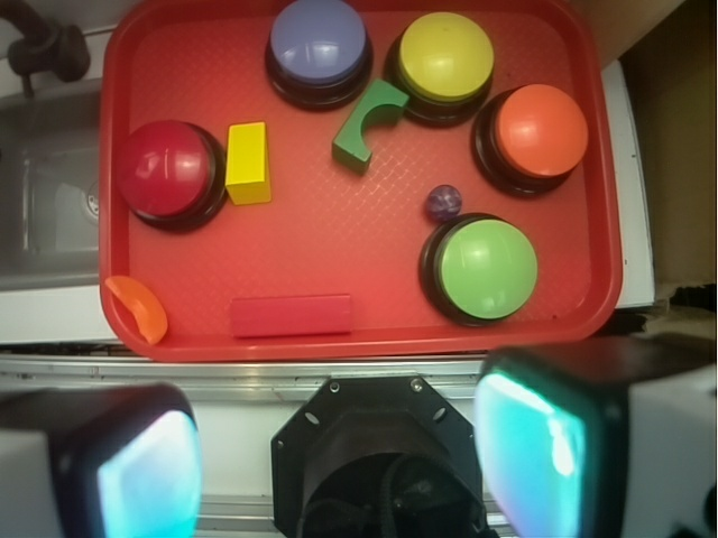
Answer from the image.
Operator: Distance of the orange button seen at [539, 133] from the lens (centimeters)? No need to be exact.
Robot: It's 26 centimeters away.
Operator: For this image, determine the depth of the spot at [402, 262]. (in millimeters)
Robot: Its depth is about 295 millimeters.
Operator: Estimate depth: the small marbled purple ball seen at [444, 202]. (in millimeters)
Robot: Maybe 271 millimeters.
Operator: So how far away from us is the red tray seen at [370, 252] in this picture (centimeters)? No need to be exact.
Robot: Approximately 29 centimeters.
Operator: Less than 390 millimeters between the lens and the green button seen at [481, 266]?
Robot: Yes
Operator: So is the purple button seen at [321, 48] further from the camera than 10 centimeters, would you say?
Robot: Yes
